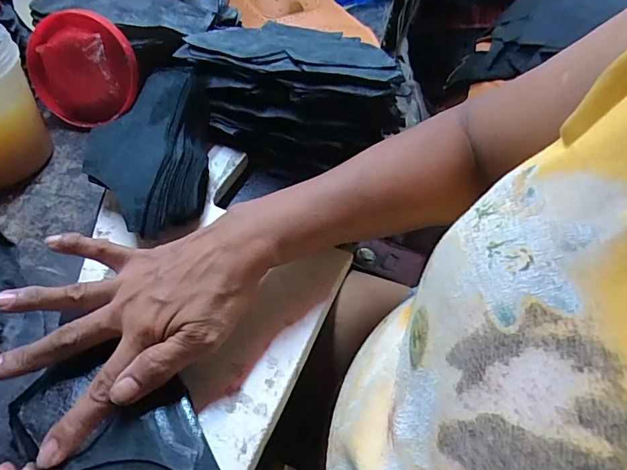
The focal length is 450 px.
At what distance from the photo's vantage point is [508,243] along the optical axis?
0.626ft

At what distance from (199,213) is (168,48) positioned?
0.693 ft

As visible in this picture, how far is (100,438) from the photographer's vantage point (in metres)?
0.245

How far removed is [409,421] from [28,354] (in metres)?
0.215

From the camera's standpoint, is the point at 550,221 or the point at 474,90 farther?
the point at 474,90

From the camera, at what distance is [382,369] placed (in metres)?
0.276

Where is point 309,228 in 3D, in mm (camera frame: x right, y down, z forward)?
(-5, -5, 303)

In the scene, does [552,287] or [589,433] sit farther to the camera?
[552,287]

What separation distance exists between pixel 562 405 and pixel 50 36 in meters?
0.518

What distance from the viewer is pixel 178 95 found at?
1.262 ft

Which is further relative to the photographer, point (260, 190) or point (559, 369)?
point (260, 190)

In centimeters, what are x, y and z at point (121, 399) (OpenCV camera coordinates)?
(-10.9, 9.2, 24.5)

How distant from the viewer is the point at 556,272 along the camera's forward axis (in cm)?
17.3

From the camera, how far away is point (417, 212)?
0.339 m

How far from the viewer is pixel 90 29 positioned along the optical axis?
0.429m

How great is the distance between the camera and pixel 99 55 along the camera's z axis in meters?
0.439

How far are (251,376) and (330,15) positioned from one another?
21.19 inches

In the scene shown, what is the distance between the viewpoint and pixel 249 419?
0.904ft

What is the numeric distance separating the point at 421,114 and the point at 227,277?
4.329 feet

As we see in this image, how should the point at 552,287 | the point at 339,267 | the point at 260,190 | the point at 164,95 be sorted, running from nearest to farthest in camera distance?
the point at 552,287, the point at 339,267, the point at 164,95, the point at 260,190

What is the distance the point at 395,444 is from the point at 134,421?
14.4 centimetres

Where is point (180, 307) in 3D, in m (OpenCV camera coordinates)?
(-0.081, 0.043, 0.264)

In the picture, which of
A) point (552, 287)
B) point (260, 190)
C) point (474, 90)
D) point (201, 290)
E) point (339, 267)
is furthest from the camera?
point (474, 90)
